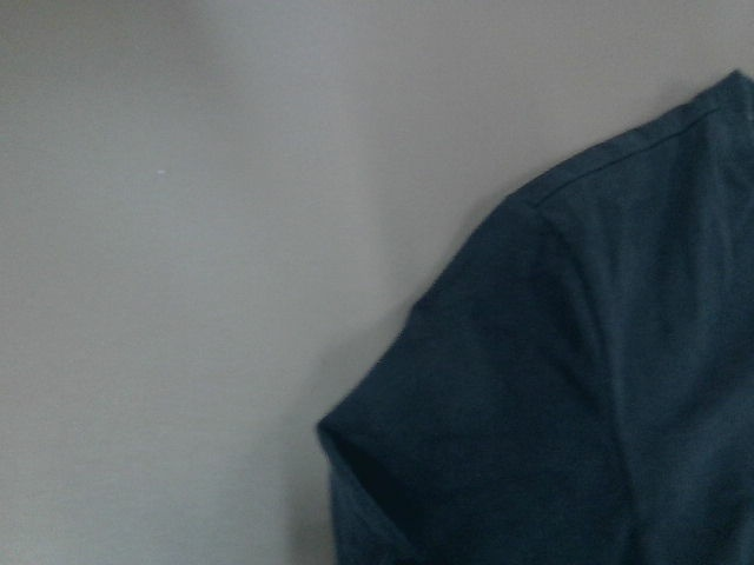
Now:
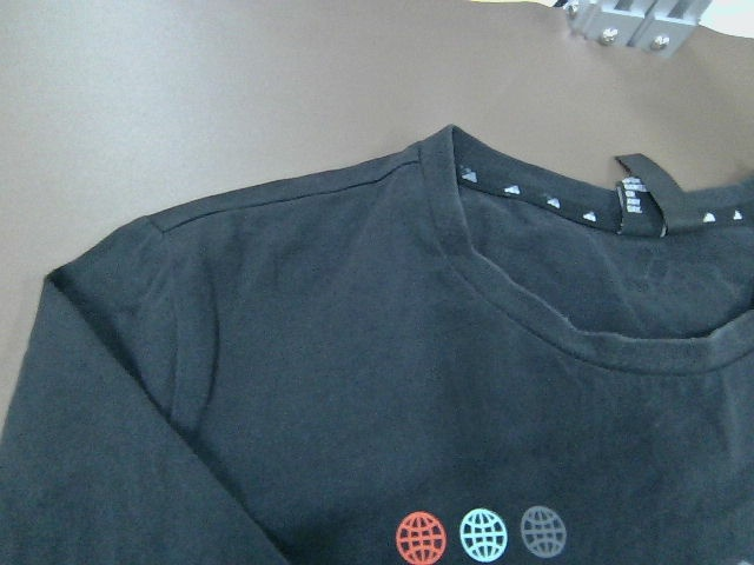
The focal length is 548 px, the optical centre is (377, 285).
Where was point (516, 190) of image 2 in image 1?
out of view
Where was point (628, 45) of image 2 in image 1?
out of view
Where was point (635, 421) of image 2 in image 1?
out of view
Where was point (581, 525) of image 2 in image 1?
out of view
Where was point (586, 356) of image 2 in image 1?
out of view
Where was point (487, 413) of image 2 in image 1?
out of view
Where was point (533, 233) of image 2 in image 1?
out of view
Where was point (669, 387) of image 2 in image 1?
out of view
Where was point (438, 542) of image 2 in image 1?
out of view
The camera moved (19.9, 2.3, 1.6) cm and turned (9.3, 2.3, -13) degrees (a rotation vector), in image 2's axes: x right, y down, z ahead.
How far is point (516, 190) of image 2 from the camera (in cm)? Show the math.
Match in image 1: out of view, so can't triangulate
Estimated depth ≈ 25.8 cm
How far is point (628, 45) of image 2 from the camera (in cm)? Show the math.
Match in image 1: out of view, so can't triangulate
Estimated depth ≈ 32.2 cm
